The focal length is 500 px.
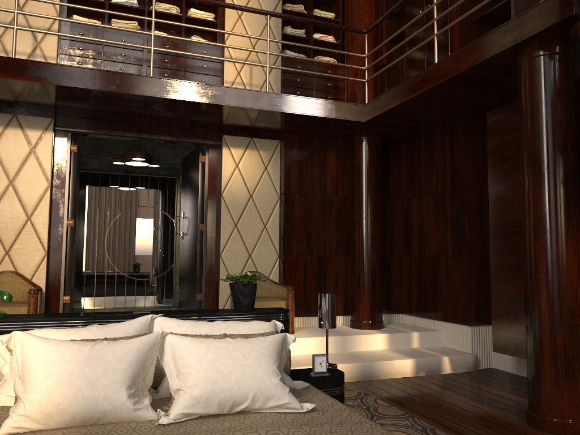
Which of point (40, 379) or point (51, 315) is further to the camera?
point (51, 315)

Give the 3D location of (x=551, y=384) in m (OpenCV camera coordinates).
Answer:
(1.44, 0.92, 2.77)

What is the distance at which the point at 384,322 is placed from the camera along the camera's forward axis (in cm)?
530

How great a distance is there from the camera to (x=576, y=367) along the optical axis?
9.01 feet

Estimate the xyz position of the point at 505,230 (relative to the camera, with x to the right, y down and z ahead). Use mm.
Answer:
(1547, 96, 3605)

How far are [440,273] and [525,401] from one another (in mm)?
1548

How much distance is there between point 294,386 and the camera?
218 cm

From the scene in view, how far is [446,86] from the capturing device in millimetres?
3671

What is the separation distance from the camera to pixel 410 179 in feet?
17.4

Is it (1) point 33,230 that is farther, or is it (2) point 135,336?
(1) point 33,230

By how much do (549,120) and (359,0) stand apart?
341cm

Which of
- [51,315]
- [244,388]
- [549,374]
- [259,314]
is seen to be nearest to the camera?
[244,388]

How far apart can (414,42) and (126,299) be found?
176 inches

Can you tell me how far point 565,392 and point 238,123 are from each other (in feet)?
11.0

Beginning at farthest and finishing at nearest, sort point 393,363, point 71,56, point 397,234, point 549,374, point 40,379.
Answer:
point 397,234 > point 71,56 > point 393,363 > point 549,374 > point 40,379

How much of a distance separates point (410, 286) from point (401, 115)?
71.8 inches

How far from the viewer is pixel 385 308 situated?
17.3 feet

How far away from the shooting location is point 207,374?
175 centimetres

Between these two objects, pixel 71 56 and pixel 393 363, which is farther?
pixel 71 56

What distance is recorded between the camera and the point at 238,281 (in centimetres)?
268

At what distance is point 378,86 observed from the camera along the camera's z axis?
18.4 ft

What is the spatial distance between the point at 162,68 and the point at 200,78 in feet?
1.20

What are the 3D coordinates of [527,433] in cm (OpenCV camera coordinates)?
(130, 118, 274)
